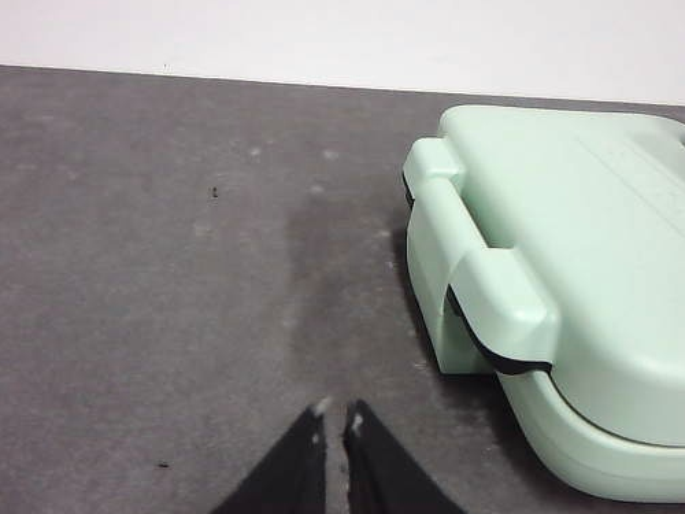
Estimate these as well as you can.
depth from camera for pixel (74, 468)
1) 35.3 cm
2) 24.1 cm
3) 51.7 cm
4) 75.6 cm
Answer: 2) 24.1 cm
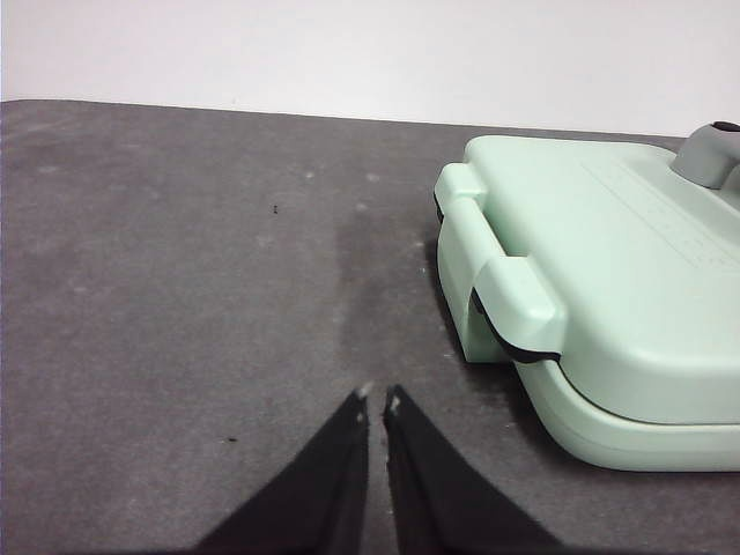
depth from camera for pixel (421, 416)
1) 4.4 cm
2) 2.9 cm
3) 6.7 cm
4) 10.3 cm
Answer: 4) 10.3 cm
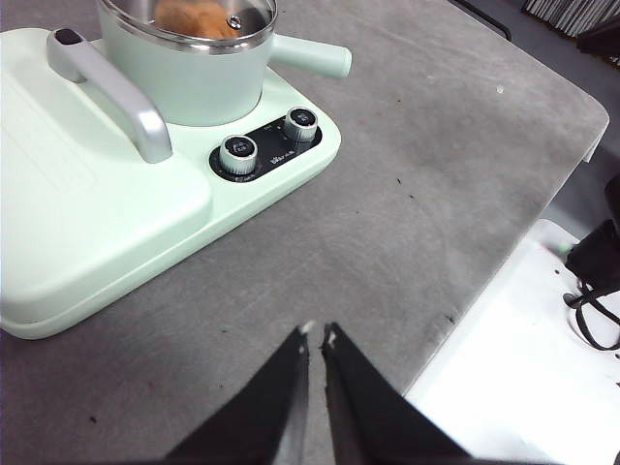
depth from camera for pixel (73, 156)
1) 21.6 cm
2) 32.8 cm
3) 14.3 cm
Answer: 2) 32.8 cm
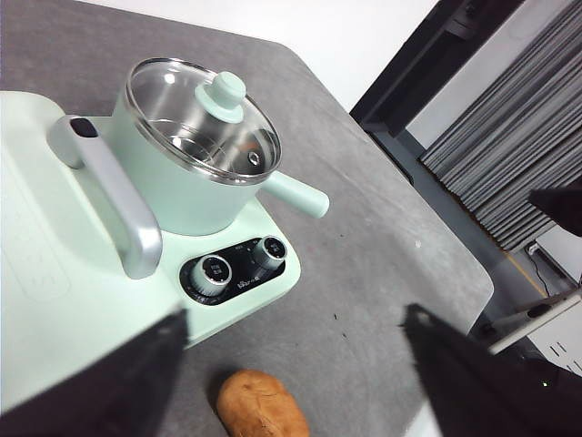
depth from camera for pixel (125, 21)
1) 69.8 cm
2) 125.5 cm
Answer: 1) 69.8 cm
